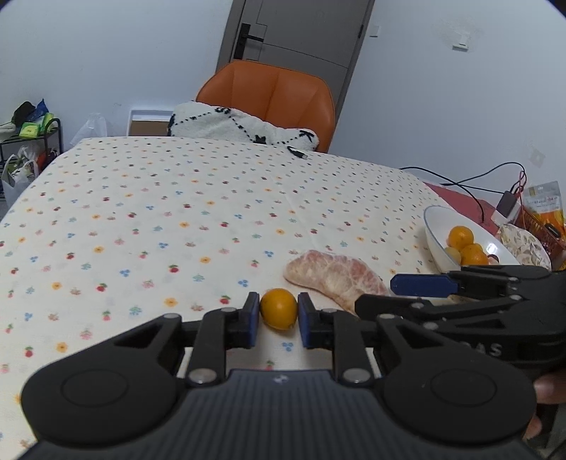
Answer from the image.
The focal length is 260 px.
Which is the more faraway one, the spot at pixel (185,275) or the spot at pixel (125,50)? The spot at pixel (125,50)
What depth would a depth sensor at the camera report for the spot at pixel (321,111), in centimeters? About 80.6 centimeters
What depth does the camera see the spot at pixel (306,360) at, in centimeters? About 15.3 centimeters
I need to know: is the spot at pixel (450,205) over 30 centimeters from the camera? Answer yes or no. Yes
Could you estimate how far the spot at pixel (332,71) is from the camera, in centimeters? About 151.1 centimeters
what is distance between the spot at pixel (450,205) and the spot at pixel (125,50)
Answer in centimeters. About 174.6 centimeters
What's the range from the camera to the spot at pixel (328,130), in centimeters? About 80.5 centimeters
